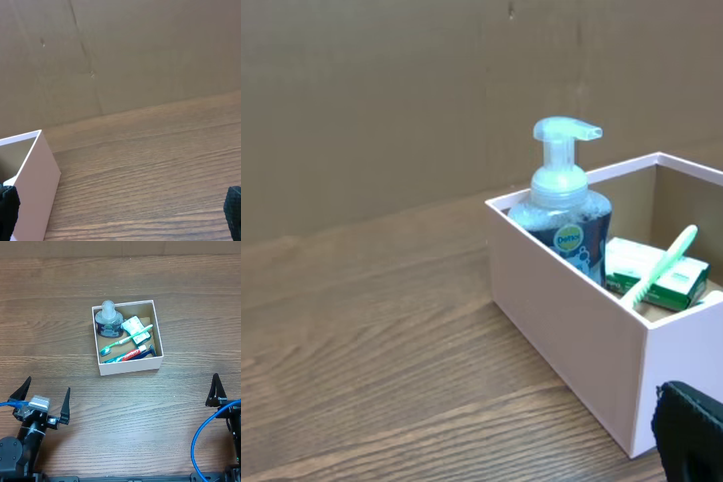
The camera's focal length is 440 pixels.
The direct distance between the spot at pixel 276,78 and the brown cardboard wall @ 283,109 works out to 3.6 cm.
From the look of it, the brown cardboard wall @ 283,109 is 51.1 cm from the camera.
Measured from the camera, the spot at pixel 276,78 is 49.3 cm away.
Relative to the camera, the spot at pixel 554,60 sits at a depth of 60.3 cm.
From where the picture was taken, the spot at pixel 486,70 is about 57.6 cm away.
Of the two, the spot at pixel 623,332 and the spot at pixel 684,147, the farther is the spot at pixel 684,147.
From the camera's viewpoint, the farther of the spot at pixel 571,272 and the spot at pixel 421,169 is the spot at pixel 421,169.
